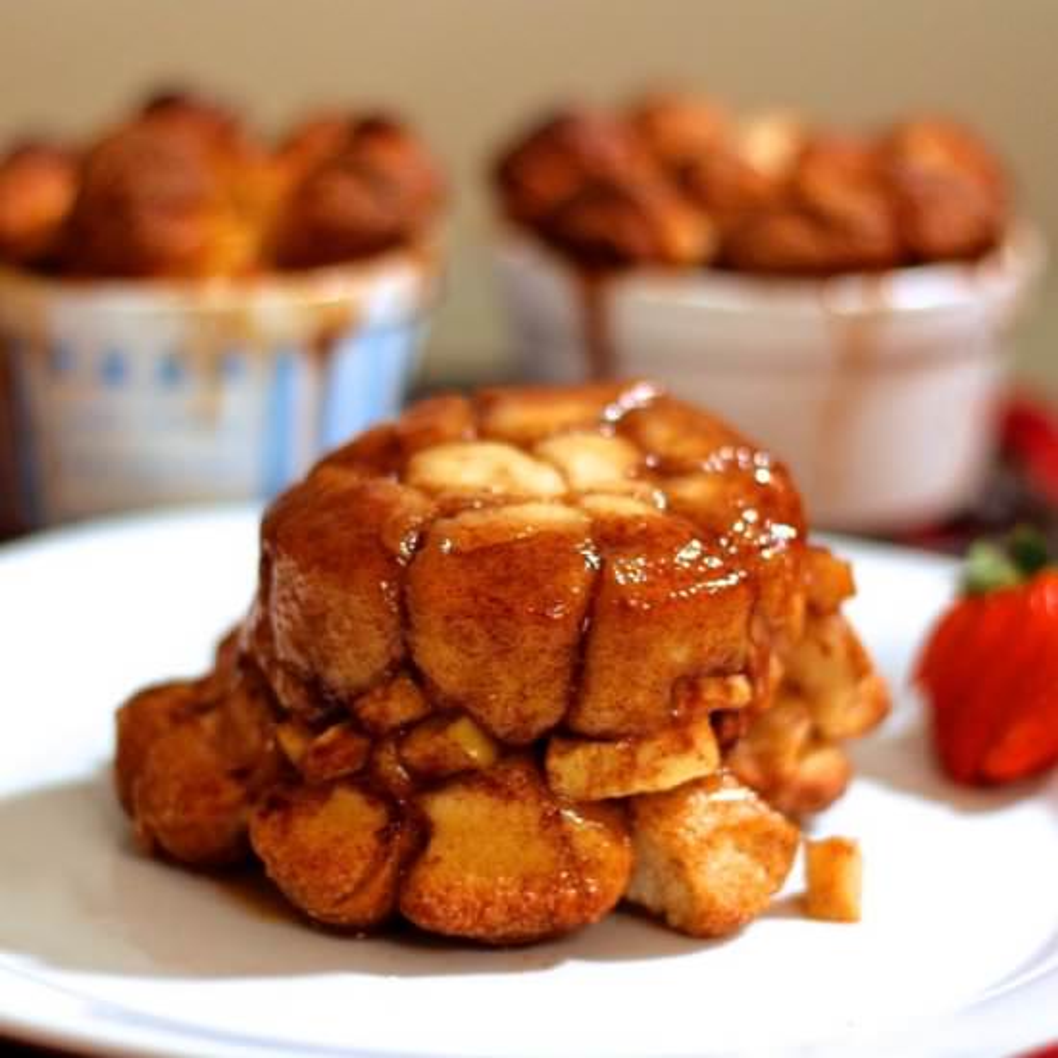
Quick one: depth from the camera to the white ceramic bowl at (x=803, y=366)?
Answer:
It's about 57 centimetres away.
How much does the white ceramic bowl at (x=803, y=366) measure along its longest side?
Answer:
It measures roughly 9 centimetres.
